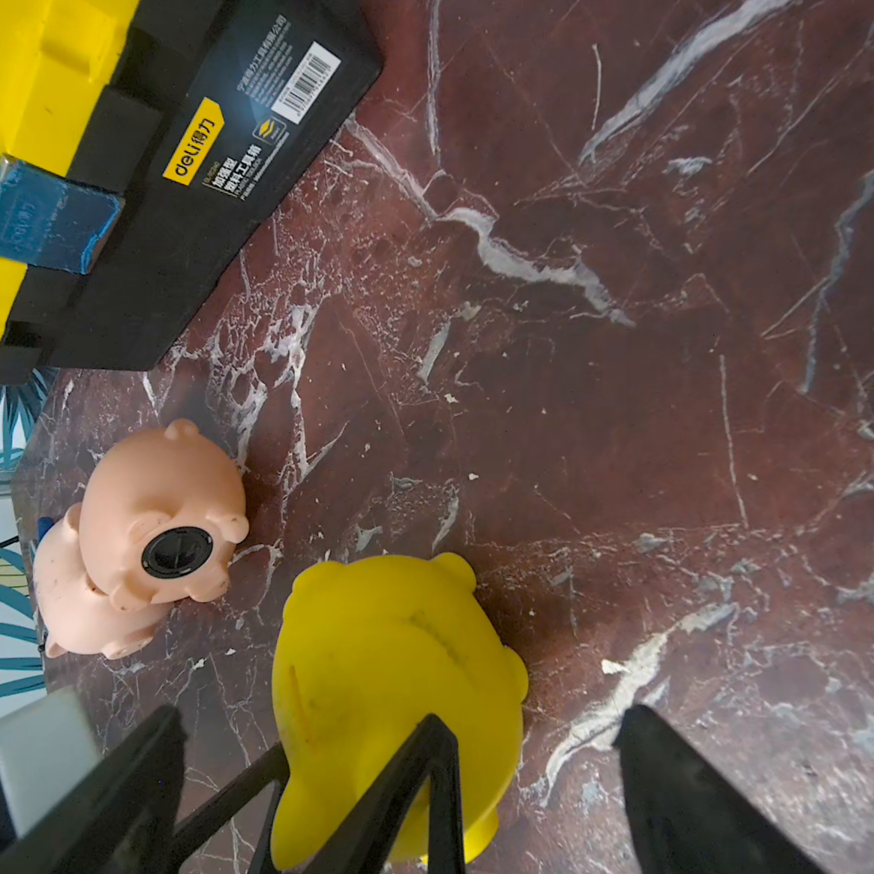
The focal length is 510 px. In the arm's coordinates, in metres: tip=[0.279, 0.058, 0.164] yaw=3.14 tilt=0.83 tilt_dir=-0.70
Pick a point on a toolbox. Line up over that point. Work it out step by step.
Toolbox: at (97, 136)
Where the gripper would land: (635, 584)
Offset right in the picture ≈ -0.208 m
Offset up in the picture ≈ 0.196 m
Picture right, in the arm's axes = (cos(yaw), sin(yaw)) = (cos(3.14), sin(3.14)) = (-1.000, 0.002)
Picture up, in the arm's axes = (-sin(yaw), cos(yaw)) = (-0.002, -1.000)
Move = offset right * picture right + offset up * picture up = -0.208 * (-1.000, 0.002) + 0.196 * (-0.002, -1.000) = (0.208, -0.196) m
Target = tip + move = (0.279, 0.058) + (0.208, -0.196) = (0.487, -0.138) m
Distance to move = sqrt(0.208^2 + (-0.196)^2) = 0.286 m
Already lined up (within 0.02 m)? 0.286 >= 0.02, so no
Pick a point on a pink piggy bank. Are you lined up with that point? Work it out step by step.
Pink piggy bank: at (88, 626)
Where the gripper would land: (635, 584)
Offset right in the picture ≈ -0.370 m
Offset up in the picture ≈ -0.072 m
Picture right, in the arm's axes = (cos(yaw), sin(yaw)) = (cos(3.14), sin(3.14)) = (-1.000, 0.002)
Picture up, in the arm's axes = (-sin(yaw), cos(yaw)) = (-0.002, -1.000)
Move = offset right * picture right + offset up * picture up = -0.370 * (-1.000, 0.002) + (-0.072) * (-0.002, -1.000) = (0.370, 0.071) m
Target = tip + move = (0.279, 0.058) + (0.370, 0.071) = (0.649, 0.129) m
Distance to move = sqrt(0.370^2 + 0.071^2) = 0.377 m
Lined up (within 0.02 m)? 0.377 >= 0.02, so no
